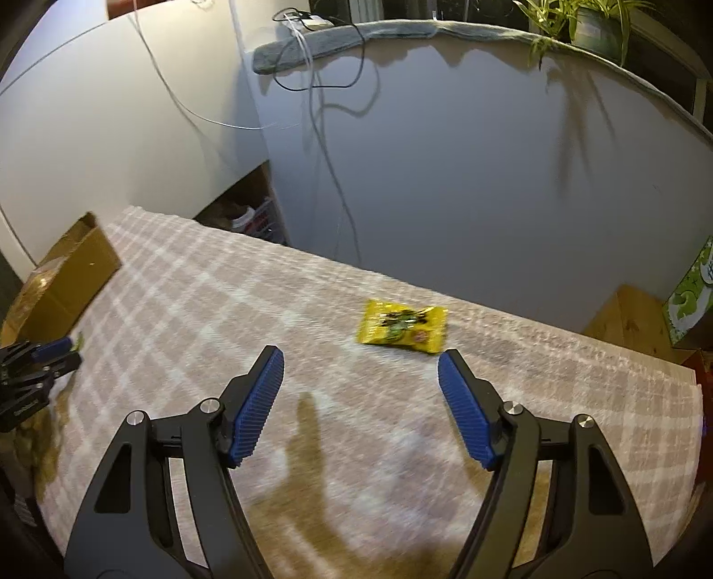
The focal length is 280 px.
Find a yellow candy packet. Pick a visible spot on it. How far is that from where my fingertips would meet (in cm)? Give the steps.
Where the fingertips would meet: at (360, 357), depth ≈ 12.9 cm
Yellow candy packet: at (390, 324), depth ≈ 15.3 cm
Ahead = object depth - fingertip depth = 15.3 - 12.9 = 2.4 cm
Right of the fingertips ≈ 1.7 cm
Down from the fingertips ≈ -1.3 cm
Total distance = √(ahead² + right² + down²) = √(2.4² + 1.7² + (-1.3)²) = 3.2 cm
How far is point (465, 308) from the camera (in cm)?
16.1
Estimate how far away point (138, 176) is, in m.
0.37
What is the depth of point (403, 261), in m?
0.72
